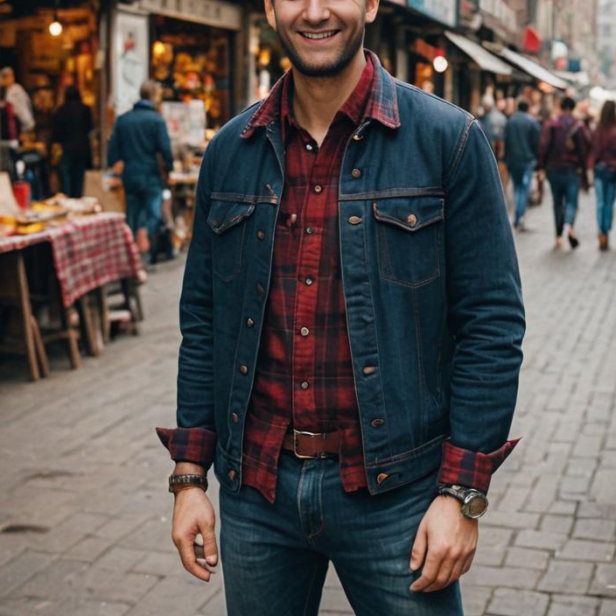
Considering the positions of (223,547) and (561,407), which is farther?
(561,407)

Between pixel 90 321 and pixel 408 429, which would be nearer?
pixel 408 429

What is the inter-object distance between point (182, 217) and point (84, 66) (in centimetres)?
218

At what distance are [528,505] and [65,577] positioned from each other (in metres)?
2.14

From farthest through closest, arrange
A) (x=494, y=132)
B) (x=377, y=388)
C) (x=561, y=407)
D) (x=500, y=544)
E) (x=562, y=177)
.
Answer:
(x=494, y=132) > (x=562, y=177) > (x=561, y=407) > (x=500, y=544) > (x=377, y=388)

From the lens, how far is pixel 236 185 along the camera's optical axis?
228cm

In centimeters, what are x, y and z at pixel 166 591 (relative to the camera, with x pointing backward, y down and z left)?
(-427, 108, 54)

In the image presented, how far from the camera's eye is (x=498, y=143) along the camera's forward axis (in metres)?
21.0

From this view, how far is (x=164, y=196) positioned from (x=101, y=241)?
434cm

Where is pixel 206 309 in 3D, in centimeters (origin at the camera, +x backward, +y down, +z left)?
(-242, 0, 22)

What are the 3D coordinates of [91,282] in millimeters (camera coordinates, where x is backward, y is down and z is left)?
(-7950, -186, 1553)

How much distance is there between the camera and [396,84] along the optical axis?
2244mm

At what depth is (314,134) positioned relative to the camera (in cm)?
224

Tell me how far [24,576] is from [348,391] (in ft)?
8.89

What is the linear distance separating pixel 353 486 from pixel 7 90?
12.3 metres

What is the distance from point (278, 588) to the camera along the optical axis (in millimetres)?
2266

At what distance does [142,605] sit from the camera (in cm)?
414

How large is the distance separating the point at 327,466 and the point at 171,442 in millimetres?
409

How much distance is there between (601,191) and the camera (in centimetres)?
1490

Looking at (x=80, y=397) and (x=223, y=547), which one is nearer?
(x=223, y=547)

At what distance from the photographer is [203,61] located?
16.6m

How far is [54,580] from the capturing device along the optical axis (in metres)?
4.36

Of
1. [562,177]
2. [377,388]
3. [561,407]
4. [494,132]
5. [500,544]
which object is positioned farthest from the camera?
[494,132]
